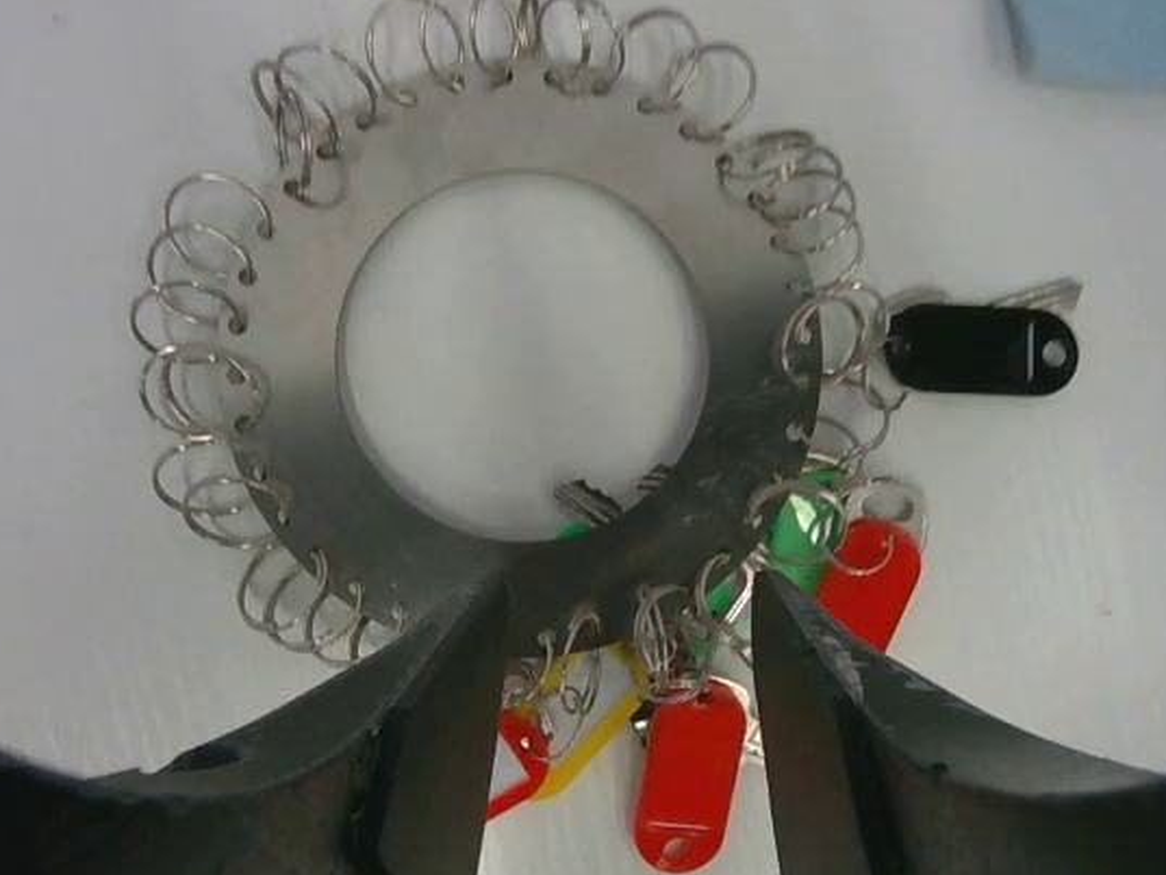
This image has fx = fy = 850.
Question: What would a ruler say the red tag at pixel column 700, row 734 is, lengthwise? Answer in a sentence.
Answer: The span of the red tag at pixel column 700, row 734 along its longest direction is 43 mm.

Question: To grasp the red tag at pixel column 700, row 734, what opening width is needed? Answer in a sentence.
Answer: The true width of the red tag at pixel column 700, row 734 is 21 mm.

Question: Guess how far the red key at pixel column 522, row 745 is from the lens. Answer in a sentence.
Answer: The depth at the red key at pixel column 522, row 745 is 197 mm.

